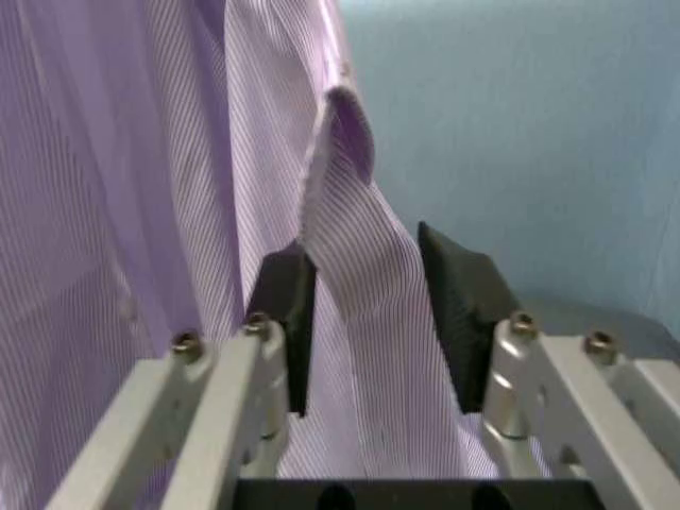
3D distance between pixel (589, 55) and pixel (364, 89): 30.7 centimetres
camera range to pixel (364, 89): 54.8 centimetres
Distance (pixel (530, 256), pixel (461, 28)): 28.9 centimetres
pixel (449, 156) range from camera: 54.2 centimetres
